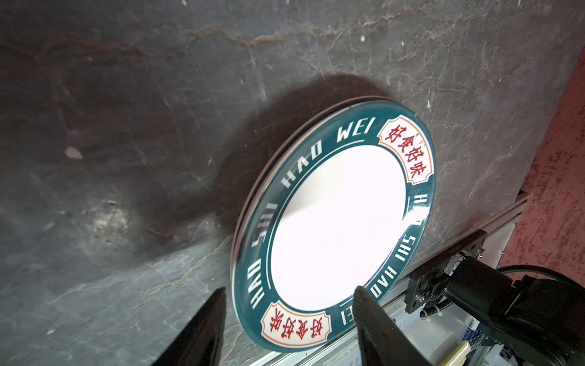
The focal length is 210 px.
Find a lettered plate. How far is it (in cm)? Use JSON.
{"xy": [330, 229], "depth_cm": 15.1}
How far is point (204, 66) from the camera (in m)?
0.09
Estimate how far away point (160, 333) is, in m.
0.12
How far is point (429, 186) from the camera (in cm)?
17.5
